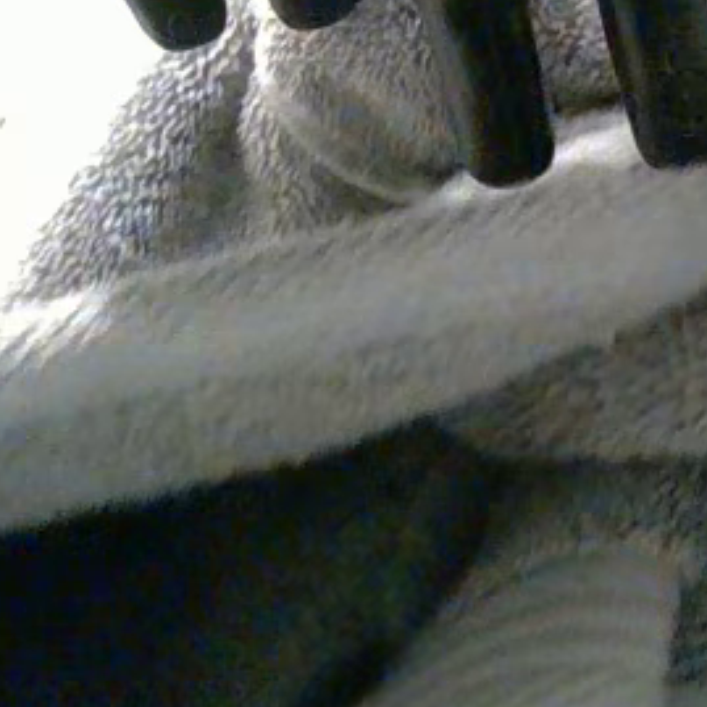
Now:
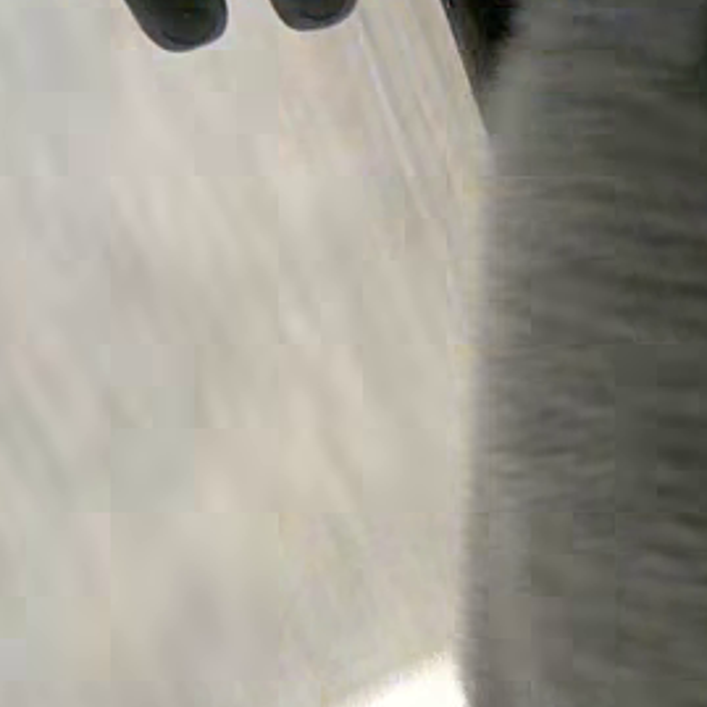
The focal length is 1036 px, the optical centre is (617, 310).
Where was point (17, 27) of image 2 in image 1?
out of view
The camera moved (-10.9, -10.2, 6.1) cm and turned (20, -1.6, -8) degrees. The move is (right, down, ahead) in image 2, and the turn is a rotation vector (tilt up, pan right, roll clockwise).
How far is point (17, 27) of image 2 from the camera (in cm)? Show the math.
In image 1: out of view, so can't triangulate
Depth ≈ 51.2 cm
